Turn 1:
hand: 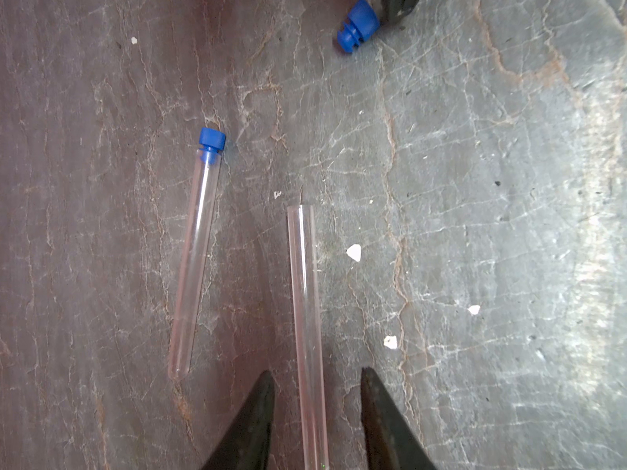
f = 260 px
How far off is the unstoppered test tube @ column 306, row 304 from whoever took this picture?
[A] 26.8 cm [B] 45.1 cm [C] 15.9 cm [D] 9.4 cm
[C]
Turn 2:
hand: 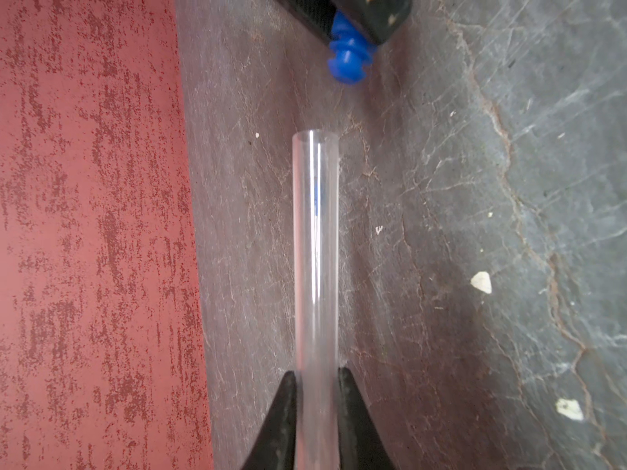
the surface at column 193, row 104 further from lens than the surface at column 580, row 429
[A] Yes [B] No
[A]
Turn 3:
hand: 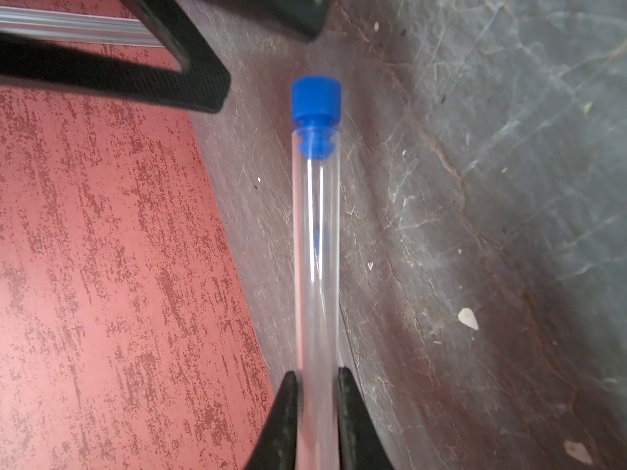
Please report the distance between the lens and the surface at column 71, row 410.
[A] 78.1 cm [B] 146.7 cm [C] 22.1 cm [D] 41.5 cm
[D]
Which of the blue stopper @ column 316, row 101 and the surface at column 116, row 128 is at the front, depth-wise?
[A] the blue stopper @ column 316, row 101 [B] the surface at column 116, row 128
[A]
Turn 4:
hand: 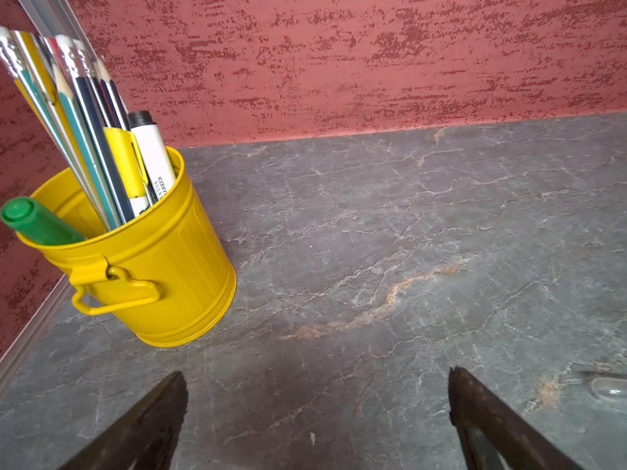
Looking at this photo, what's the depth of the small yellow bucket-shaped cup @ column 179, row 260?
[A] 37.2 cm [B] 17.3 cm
[B]
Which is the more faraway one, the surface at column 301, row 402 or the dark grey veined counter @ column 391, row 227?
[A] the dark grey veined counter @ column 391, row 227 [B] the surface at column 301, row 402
[A]
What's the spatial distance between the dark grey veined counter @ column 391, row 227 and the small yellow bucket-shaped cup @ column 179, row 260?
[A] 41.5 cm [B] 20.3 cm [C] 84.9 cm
[B]
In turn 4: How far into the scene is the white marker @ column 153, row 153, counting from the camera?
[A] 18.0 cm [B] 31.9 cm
[A]
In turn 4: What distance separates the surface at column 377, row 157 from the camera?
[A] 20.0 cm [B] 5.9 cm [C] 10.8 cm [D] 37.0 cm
[D]
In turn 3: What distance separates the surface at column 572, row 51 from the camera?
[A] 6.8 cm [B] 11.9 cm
[A]
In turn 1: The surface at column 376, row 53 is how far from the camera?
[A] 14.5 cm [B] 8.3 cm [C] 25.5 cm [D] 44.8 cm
[A]
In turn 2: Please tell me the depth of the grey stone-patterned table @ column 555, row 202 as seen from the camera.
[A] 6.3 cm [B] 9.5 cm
[B]
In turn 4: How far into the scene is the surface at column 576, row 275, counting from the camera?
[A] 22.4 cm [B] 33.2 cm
[A]
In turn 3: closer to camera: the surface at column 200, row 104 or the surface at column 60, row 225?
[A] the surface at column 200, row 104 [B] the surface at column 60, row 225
[A]
